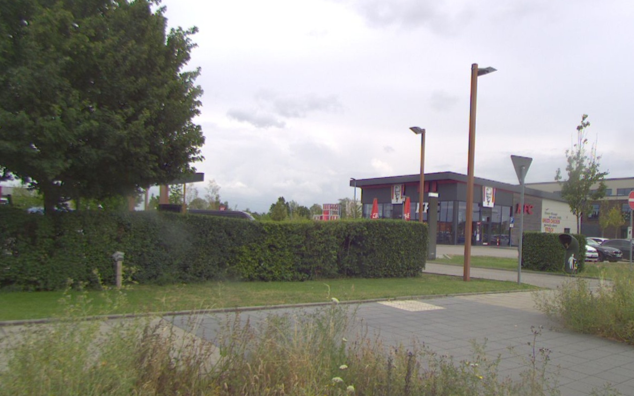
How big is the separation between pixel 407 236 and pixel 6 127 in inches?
373

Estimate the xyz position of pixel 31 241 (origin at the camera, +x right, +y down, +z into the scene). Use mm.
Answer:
(-4997, 761, 9828)

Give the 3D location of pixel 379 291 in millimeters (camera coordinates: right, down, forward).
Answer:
(1255, 1777, 10405)

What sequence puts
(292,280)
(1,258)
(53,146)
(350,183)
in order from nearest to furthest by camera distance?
(53,146) → (1,258) → (292,280) → (350,183)

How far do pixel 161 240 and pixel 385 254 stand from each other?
580 cm

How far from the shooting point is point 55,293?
27.7 ft

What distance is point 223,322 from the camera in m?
6.88

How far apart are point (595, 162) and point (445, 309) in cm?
1501

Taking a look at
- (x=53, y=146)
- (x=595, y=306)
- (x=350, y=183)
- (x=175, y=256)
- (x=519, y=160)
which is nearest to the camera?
(x=595, y=306)

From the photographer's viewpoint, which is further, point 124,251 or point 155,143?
point 124,251

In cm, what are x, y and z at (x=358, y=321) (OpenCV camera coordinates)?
(60, 167, 732)

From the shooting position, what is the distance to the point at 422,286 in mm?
11572

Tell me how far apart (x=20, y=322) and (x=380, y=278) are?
8.51 metres

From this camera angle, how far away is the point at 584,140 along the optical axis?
68.0ft

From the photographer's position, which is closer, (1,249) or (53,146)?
(53,146)

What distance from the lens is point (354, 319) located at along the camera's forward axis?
7489 mm

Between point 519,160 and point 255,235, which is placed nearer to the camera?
point 255,235

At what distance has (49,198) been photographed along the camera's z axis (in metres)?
10.1

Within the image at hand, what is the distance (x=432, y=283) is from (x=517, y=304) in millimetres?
3044

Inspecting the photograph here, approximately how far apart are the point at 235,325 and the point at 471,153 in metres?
9.97

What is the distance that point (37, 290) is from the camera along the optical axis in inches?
373

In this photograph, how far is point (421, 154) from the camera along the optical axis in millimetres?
25316

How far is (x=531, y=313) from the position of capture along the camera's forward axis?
8698 millimetres
